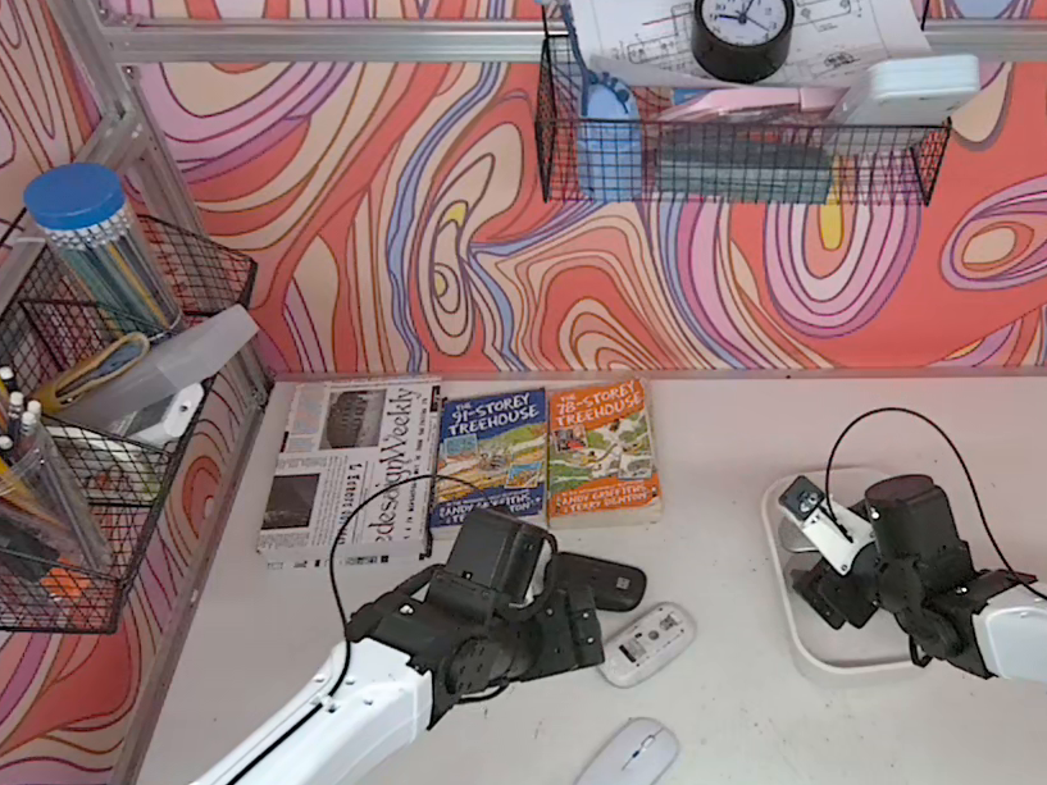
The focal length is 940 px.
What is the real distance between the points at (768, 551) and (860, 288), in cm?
38.8
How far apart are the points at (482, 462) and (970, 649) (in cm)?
62.1
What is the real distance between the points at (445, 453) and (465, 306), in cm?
19.7
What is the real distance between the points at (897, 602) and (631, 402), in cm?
47.6
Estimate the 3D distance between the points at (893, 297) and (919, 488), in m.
0.50
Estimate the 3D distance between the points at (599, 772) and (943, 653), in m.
0.36
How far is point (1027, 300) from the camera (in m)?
1.18
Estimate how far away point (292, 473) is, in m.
1.08
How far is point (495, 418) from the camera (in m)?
1.15
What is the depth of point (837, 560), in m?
0.85
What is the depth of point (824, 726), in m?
0.93
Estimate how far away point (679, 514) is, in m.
1.09
